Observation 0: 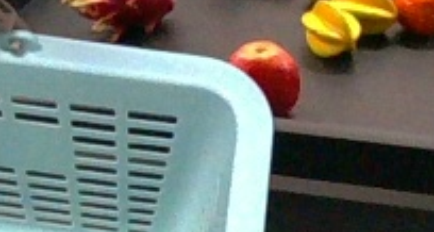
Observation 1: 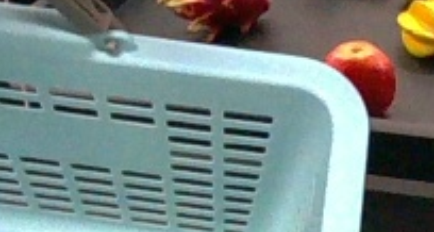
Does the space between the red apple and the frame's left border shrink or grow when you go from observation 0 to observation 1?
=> grow
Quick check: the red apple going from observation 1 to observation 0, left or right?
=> left
